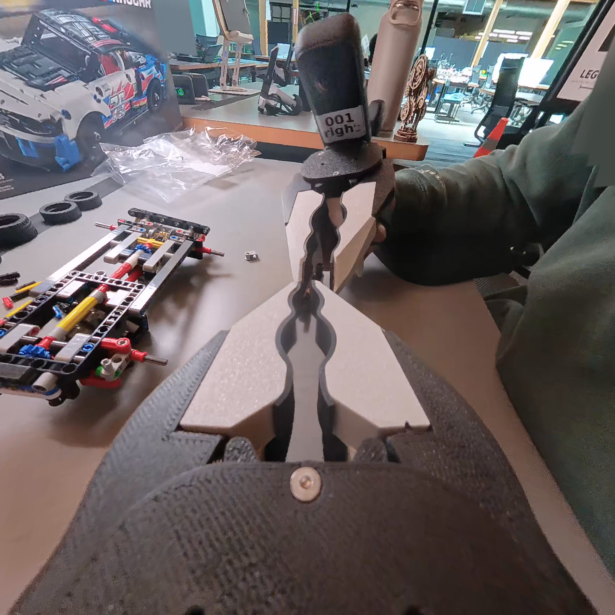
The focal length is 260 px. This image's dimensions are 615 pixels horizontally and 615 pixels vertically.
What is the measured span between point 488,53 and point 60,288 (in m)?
7.44

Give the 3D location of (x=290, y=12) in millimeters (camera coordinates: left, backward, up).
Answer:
(329, -4957, 5676)

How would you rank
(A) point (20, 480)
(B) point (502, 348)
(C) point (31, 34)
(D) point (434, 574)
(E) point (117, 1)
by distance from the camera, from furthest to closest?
(E) point (117, 1) > (C) point (31, 34) > (B) point (502, 348) > (A) point (20, 480) > (D) point (434, 574)

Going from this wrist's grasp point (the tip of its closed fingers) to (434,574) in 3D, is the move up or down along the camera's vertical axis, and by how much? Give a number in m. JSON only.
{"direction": "down", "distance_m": 0.056}

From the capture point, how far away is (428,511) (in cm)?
4.7

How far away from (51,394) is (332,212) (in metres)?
0.24

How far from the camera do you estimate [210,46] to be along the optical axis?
3037 mm

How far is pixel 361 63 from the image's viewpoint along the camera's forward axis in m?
0.18

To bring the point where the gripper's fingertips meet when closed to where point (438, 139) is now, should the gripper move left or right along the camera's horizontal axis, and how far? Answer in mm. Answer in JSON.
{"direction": "right", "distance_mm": 2036}

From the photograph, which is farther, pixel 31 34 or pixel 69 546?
pixel 31 34

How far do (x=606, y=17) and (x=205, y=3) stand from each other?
6.48 m

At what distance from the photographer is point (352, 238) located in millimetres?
178

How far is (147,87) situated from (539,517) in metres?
0.79

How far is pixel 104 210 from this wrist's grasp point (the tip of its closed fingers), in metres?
0.41

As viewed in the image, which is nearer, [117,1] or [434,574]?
[434,574]

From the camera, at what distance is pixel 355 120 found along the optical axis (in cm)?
21.9

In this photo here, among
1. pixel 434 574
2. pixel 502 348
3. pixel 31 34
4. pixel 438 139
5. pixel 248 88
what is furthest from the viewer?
pixel 438 139

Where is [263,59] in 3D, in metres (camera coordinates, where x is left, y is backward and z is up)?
(0.844, -4.944, 4.760)

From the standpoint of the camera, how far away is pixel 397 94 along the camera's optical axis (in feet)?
1.98

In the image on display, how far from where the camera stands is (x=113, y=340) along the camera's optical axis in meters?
0.17

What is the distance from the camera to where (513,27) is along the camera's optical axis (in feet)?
14.77

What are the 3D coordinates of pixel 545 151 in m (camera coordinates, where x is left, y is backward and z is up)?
(-0.267, -0.289, 0.174)

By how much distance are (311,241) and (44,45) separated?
0.53 meters

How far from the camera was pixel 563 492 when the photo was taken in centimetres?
16.7

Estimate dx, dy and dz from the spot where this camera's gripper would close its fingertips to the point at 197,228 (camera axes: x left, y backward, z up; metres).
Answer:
(0.128, -0.147, 0.078)

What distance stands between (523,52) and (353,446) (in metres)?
7.28

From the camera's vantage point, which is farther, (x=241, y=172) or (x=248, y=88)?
(x=248, y=88)
